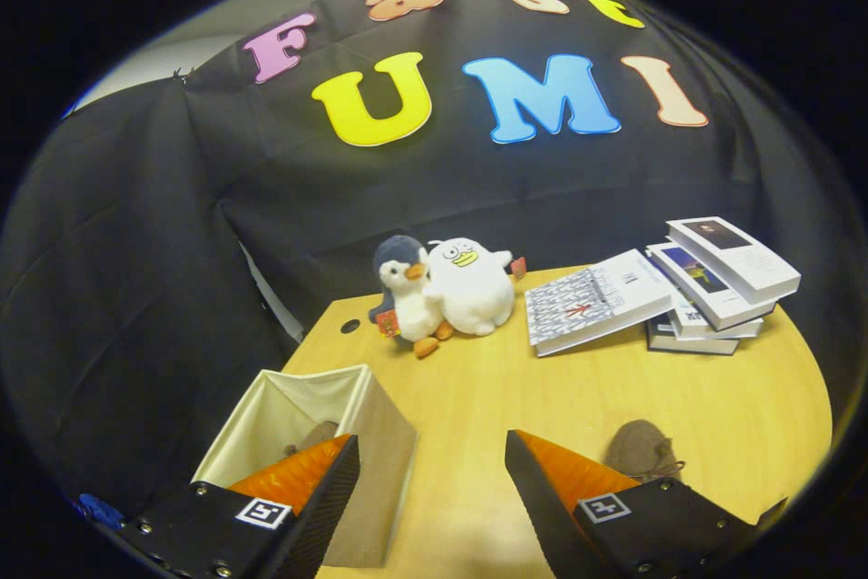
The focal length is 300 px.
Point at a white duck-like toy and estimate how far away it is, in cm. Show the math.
Location: (470, 287)
Edges: (430, 282), (513, 291)
Size in pixels = √((513 − 430)² + (291 − 282)²) = 83 px
Physical size ≈ 15.2 cm
Distance = focal length × physical size / size in pixels = 300 × 15.2 / 83 = 54.9 cm
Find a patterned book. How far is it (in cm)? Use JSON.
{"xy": [609, 296], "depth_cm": 42.6}
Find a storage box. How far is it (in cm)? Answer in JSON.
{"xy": [290, 402], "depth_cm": 39.1}
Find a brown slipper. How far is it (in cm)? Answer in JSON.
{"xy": [641, 457], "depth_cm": 22.4}
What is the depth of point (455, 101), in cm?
53.5
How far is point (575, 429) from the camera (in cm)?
34.3
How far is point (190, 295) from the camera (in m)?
0.696
